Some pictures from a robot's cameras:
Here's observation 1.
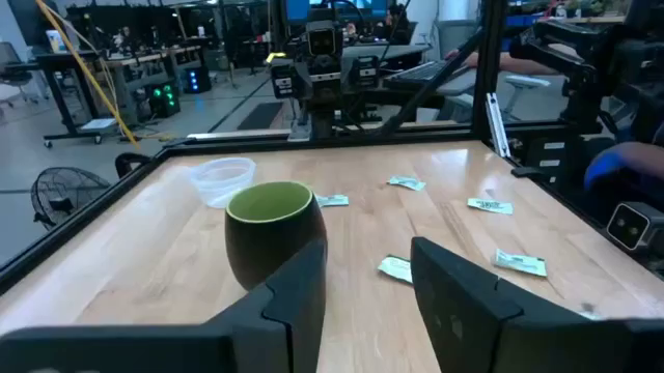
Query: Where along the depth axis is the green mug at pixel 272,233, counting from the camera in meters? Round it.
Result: 0.3 meters
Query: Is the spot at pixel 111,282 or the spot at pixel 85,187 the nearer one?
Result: The spot at pixel 111,282
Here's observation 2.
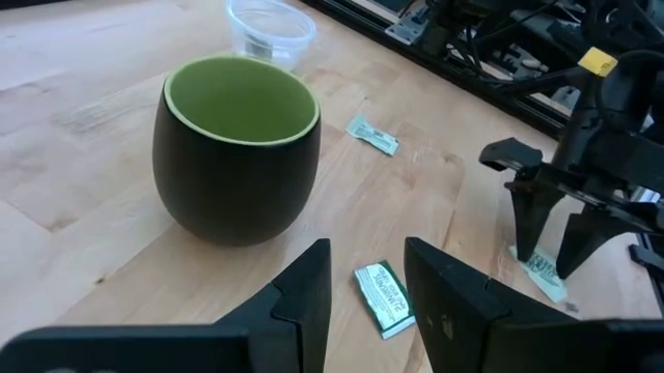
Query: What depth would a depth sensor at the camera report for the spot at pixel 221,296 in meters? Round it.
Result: 0.2 meters
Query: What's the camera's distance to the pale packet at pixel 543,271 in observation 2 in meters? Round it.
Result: 0.3 meters
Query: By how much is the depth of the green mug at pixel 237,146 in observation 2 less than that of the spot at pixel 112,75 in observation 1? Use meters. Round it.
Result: 3.2 meters
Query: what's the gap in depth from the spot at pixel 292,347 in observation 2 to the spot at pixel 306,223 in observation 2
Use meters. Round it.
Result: 0.2 meters
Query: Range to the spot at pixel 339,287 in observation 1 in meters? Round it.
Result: 0.4 meters
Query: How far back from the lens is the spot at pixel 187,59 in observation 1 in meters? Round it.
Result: 4.5 meters
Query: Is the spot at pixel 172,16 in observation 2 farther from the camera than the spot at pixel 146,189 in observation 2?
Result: Yes
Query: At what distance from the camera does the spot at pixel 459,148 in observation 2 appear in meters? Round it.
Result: 0.4 meters
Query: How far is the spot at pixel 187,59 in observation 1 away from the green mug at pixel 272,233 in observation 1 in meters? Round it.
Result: 4.9 meters
